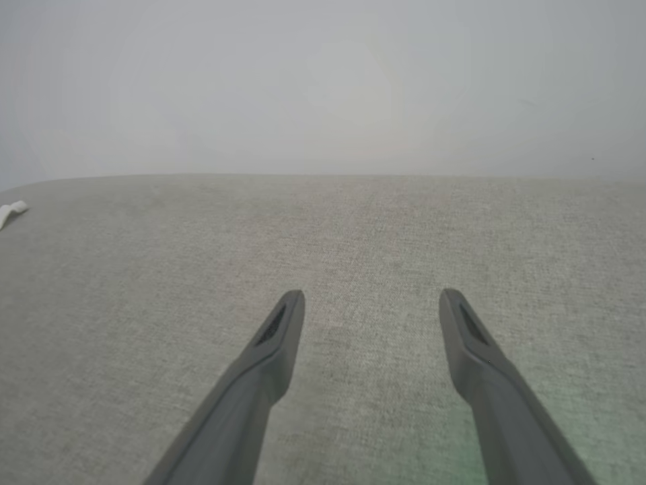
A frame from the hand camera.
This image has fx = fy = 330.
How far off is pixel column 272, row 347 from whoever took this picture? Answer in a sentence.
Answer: Seen from the camera, pixel column 272, row 347 lies at a depth of 85 mm.
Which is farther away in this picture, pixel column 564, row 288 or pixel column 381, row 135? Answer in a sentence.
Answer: Depth comparison of pixel column 564, row 288 and pixel column 381, row 135: the farther is pixel column 381, row 135.
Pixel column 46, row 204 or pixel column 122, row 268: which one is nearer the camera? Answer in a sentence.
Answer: Of pixel column 46, row 204 and pixel column 122, row 268, nearest the camera position is pixel column 122, row 268.
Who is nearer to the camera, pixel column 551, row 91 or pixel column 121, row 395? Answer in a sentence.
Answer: Comparing pixel column 551, row 91 with pixel column 121, row 395, the nearer to the camera is pixel column 121, row 395.
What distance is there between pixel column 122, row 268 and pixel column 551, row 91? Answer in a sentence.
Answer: Between pixel column 122, row 268 and pixel column 551, row 91, the distance is 420 mm.
